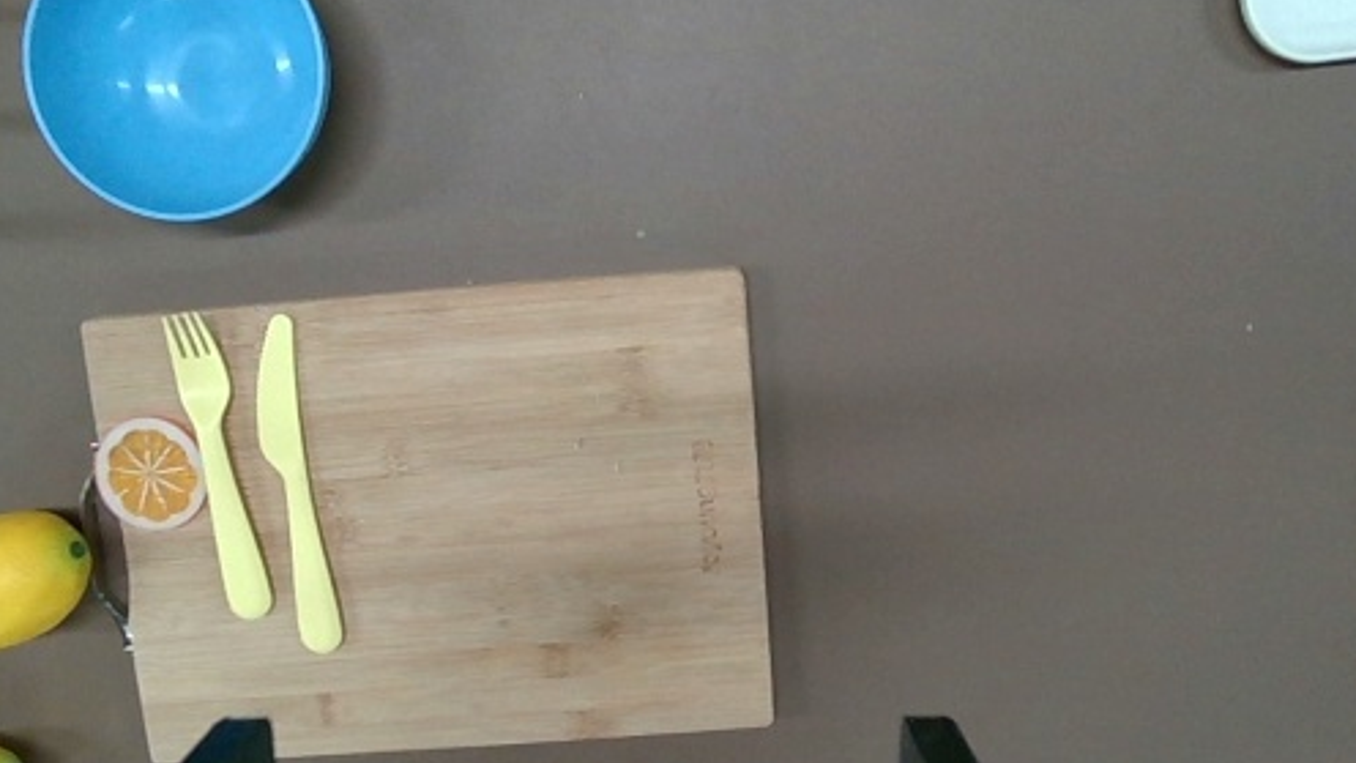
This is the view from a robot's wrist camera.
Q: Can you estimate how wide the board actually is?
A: I'd say 32.8 centimetres.
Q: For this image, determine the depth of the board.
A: Its depth is about 53.8 centimetres.
